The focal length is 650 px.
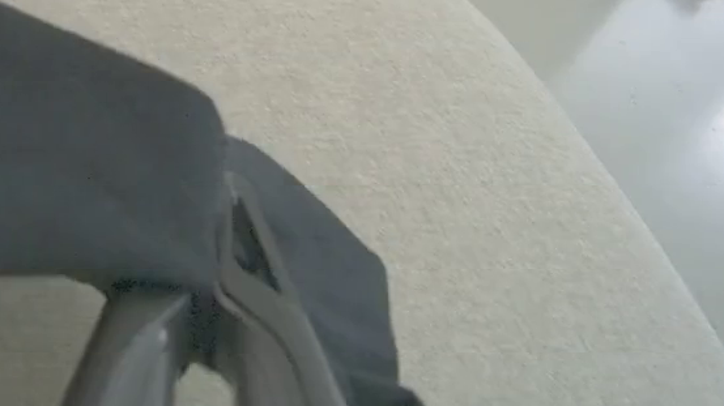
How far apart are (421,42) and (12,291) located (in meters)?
0.260

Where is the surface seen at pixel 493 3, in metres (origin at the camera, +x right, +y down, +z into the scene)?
(0.202, -0.315, 1.077)

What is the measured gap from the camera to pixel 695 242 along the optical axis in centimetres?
87.5

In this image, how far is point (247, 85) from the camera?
11.79 inches

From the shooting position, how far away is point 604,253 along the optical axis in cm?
31.2

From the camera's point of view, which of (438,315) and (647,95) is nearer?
(438,315)

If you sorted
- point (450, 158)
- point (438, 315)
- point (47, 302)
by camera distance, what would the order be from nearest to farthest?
point (47, 302)
point (438, 315)
point (450, 158)

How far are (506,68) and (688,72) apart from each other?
0.818 meters

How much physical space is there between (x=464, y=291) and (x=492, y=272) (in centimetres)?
1.8

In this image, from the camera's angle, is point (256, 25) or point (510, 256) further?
point (256, 25)

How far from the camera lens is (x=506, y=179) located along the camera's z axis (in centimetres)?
32.1

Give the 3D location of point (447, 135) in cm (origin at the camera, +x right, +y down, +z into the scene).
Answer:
(3.9, -3.3, 32.8)

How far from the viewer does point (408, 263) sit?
27.1 centimetres

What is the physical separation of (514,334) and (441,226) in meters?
0.049

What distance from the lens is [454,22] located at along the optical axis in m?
0.403

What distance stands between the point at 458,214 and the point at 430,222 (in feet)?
0.049

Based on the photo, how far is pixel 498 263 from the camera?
287mm

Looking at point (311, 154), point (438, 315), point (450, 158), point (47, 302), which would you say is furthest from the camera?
point (450, 158)

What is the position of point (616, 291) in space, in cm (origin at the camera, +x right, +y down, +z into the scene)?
(9.8, 3.4, 30.0)

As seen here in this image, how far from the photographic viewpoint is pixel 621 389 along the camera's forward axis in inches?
10.58

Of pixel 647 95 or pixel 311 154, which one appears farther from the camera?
pixel 647 95

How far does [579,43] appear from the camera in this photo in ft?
3.504

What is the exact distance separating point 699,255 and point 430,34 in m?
0.602
